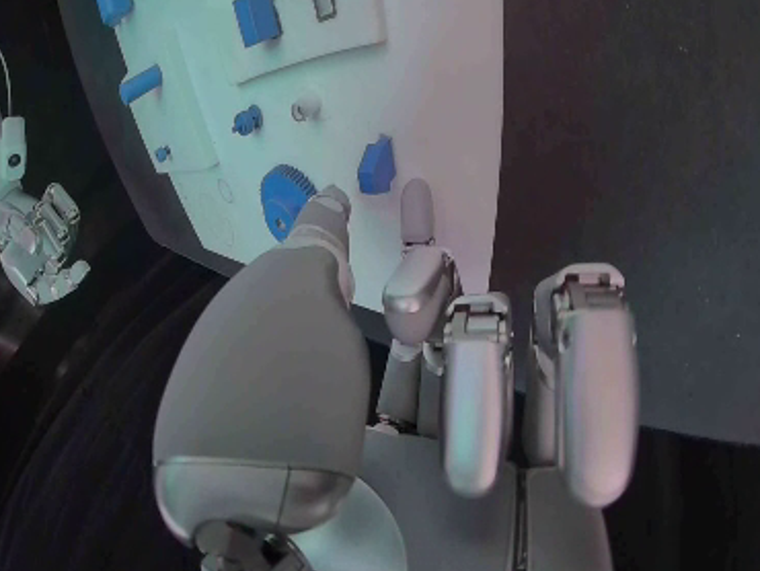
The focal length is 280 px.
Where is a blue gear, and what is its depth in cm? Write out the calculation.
Location: (286, 192)
Opposite edges: (265, 222), (299, 171)
Span in the image = √((299 - 265)² + (222 - 171)²) = 61 px
Actual span ≈ 4.7 cm
Depth = focal length × actual span / span in the image = 280 × 4.7 / 61 = 21.6 cm
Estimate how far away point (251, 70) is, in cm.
15.5
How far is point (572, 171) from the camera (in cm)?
11.4
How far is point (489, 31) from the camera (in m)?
0.099
